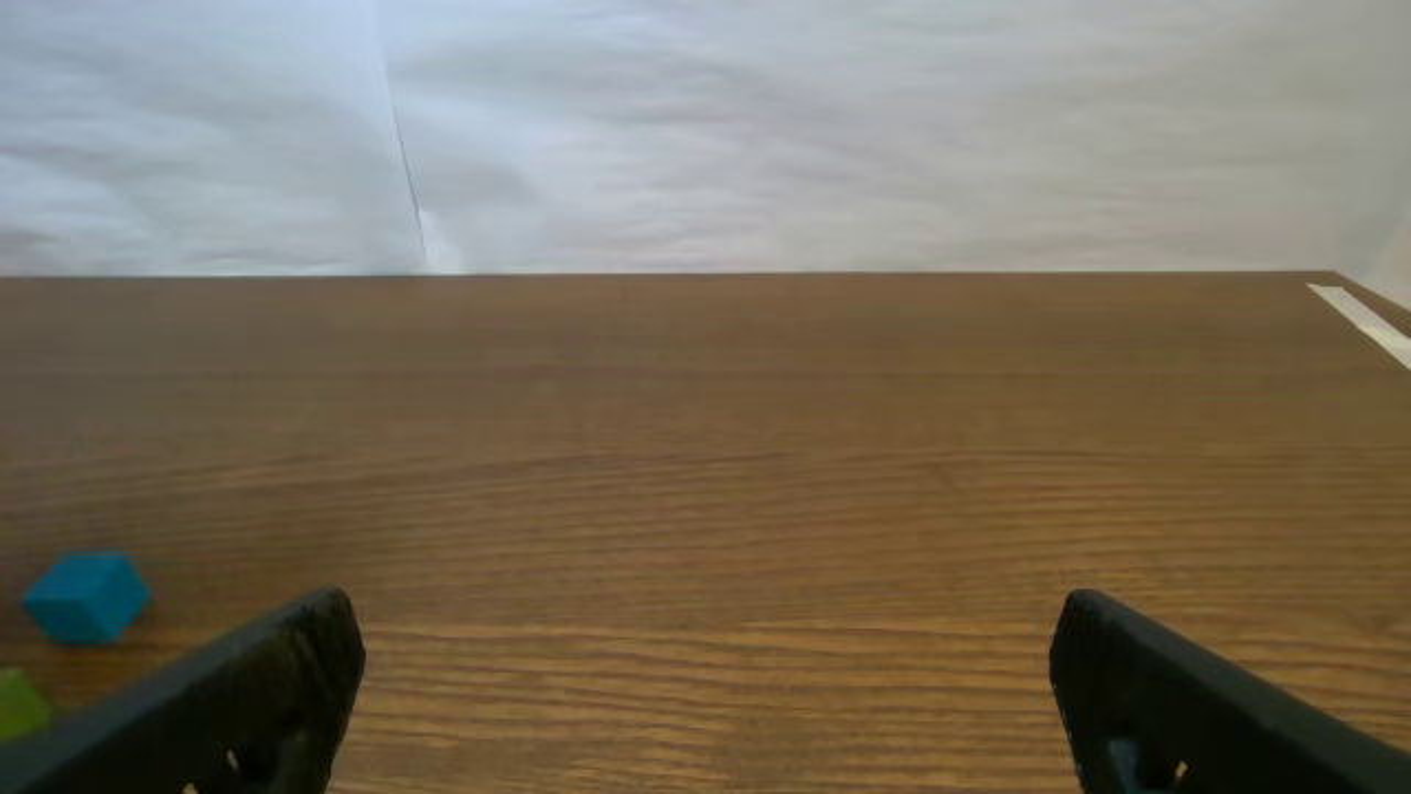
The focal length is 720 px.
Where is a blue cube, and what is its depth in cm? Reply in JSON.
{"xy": [84, 598], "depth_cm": 29.4}
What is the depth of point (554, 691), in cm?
28.4
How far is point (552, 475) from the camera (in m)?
0.402
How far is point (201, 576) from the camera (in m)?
0.337
